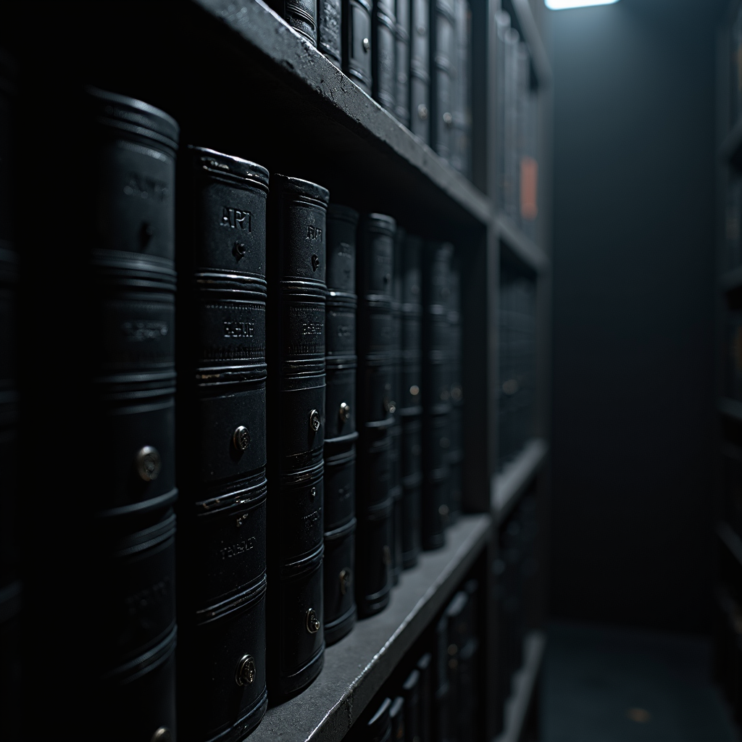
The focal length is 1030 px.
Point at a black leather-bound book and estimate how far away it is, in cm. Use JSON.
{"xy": [297, 431], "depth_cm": 57.3}
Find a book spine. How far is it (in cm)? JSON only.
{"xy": [132, 409], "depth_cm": 48.9}
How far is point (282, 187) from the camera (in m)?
0.565
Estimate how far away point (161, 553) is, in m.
0.499
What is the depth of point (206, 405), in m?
0.524
